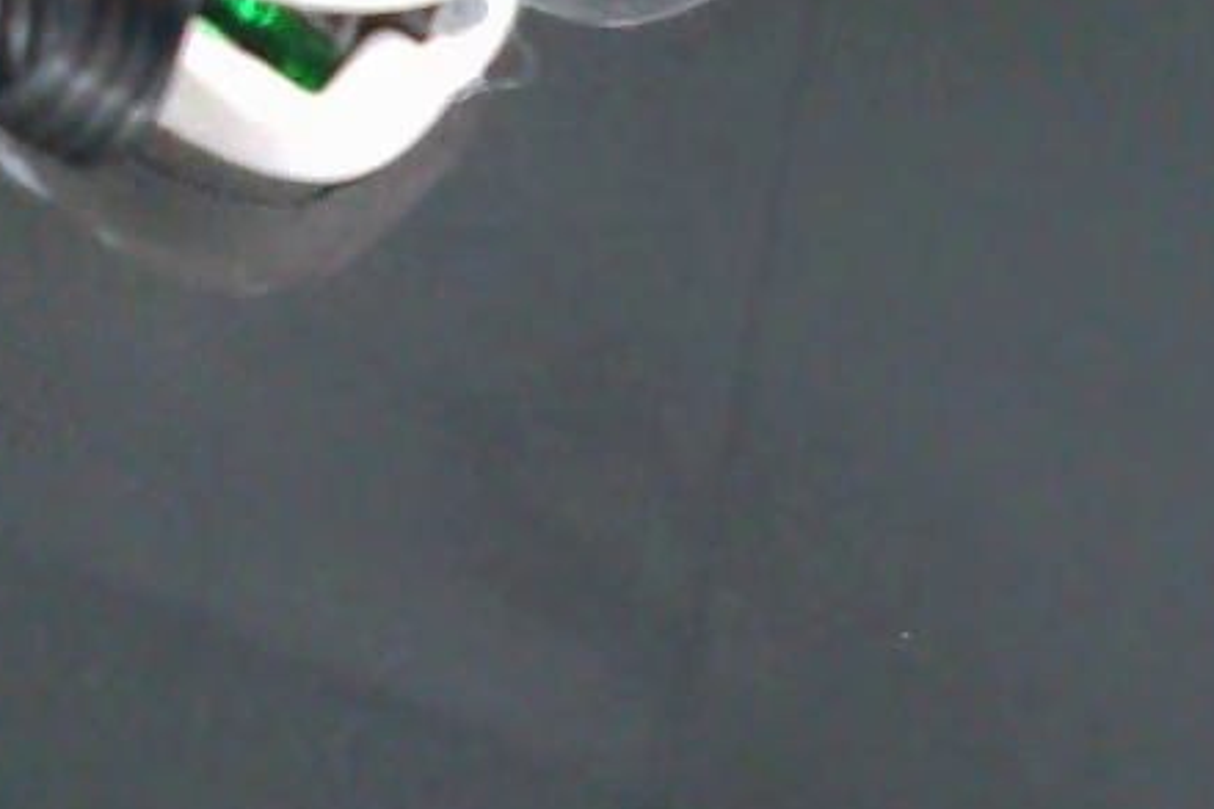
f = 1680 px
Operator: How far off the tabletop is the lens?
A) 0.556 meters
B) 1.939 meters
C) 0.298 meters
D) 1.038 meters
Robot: C) 0.298 meters
